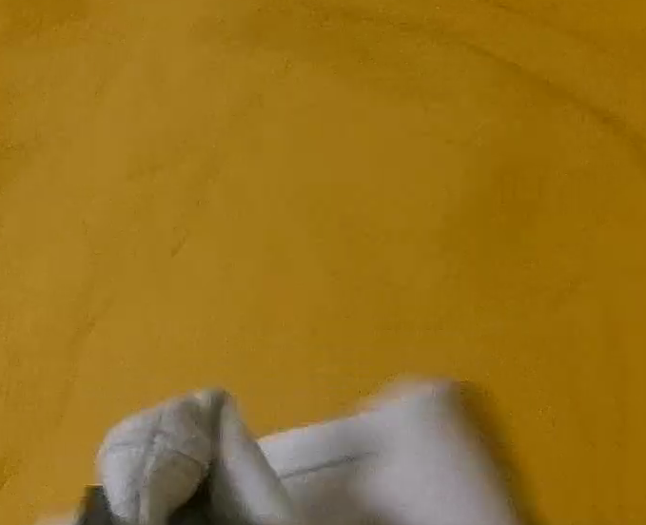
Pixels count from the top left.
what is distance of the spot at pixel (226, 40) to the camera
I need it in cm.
Around 31.5cm.
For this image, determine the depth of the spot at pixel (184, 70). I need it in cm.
Around 33.7cm.
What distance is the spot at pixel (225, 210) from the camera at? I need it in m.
Around 0.272m.
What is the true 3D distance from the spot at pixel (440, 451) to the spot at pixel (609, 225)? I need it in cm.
Around 6.8cm.
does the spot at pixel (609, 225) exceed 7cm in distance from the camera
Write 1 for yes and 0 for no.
1
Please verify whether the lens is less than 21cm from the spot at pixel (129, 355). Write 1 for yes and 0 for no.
0
